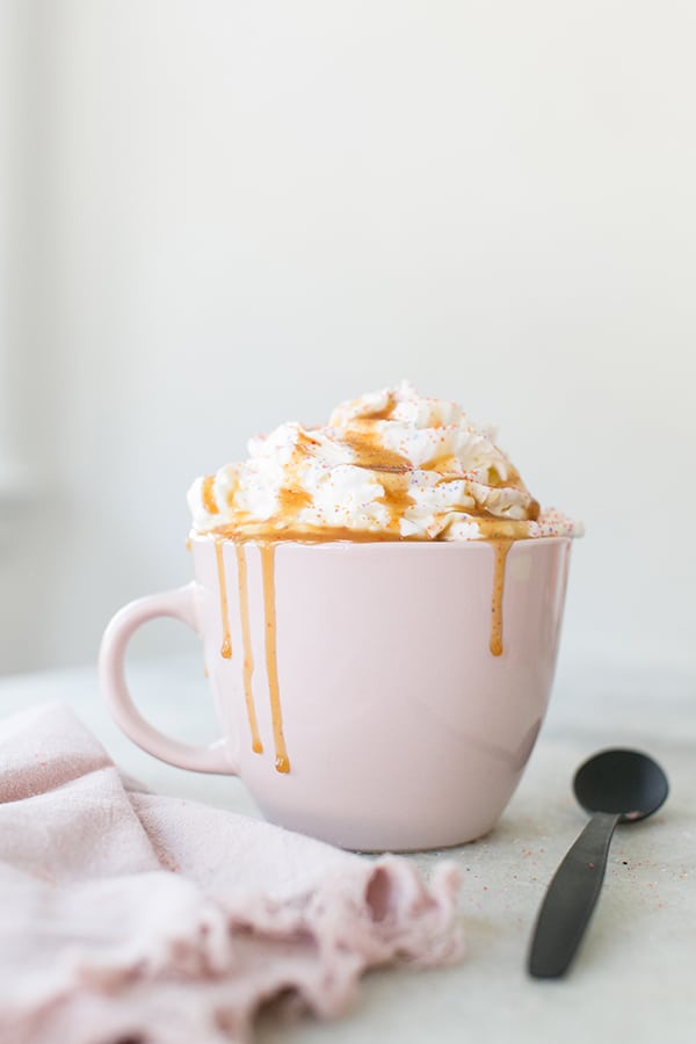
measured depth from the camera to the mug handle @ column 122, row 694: 50.6 centimetres
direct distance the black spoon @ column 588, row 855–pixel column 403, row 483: 11.6 centimetres
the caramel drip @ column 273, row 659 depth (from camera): 47.6 centimetres
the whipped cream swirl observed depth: 47.2 centimetres
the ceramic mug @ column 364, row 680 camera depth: 46.9 centimetres
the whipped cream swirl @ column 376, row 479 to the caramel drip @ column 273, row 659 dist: 5.9 centimetres
